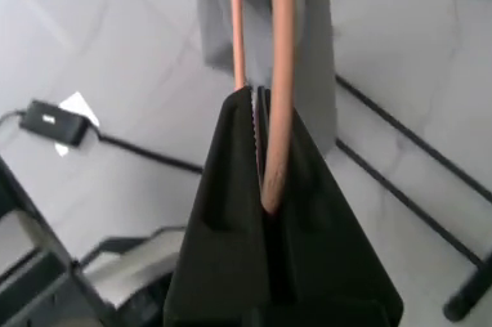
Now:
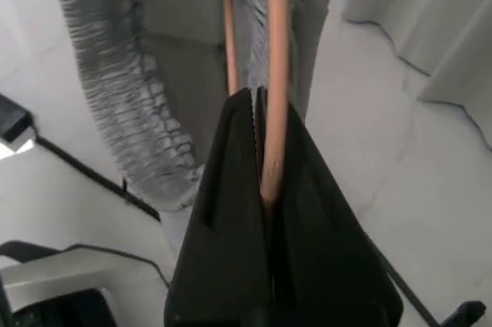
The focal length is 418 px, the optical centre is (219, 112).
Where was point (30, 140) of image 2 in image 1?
[94, 140]
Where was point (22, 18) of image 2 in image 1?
[50, 27]
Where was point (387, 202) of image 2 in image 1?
[446, 108]
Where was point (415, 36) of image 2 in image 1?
out of view
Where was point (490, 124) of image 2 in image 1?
out of view
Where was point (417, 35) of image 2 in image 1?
out of view
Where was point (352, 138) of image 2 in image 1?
[396, 51]
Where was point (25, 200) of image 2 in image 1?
[107, 194]
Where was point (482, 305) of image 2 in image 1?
out of view
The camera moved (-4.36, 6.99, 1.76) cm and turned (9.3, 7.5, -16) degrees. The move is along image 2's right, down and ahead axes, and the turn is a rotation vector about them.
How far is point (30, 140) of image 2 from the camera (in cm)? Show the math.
Same point in image 1: (94, 140)
Lens distortion: small
Corrected for the turn = (94, 140) rotated by (-9.3, -7.5, 16) degrees = (16, 165)
Parallax in y = 165 - 140 = 25 px
Pixels from centre = 165 - 112 = 53 px
Depth = (focal length * move down - pixels from centre * move ahead) / parallax = (418 * 6.99 - 53 * 1.76) / 25 = (2921.82 - 93.28) / 25 = 2828.54 / 25 = 113.1 cm
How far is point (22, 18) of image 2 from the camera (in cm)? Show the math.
Same point in image 1: (50, 27)
Lens distortion: small
Corrected for the turn = (50, 27) rotated by (-9.3, -7.5, 16) degrees = (11, 40)
Parallax in y = 40 - 18 = 22 px
Pixels from centre = 40 - 112 = -72 px
Depth = (focal length * move down - pixels from centre * move ahead) / parallax = (418 * 6.99 - (-72) * 1.76) / 22 = (2921.82 - (-126.72)) / 22 = 3048.54 / 22 = 138.6 cm
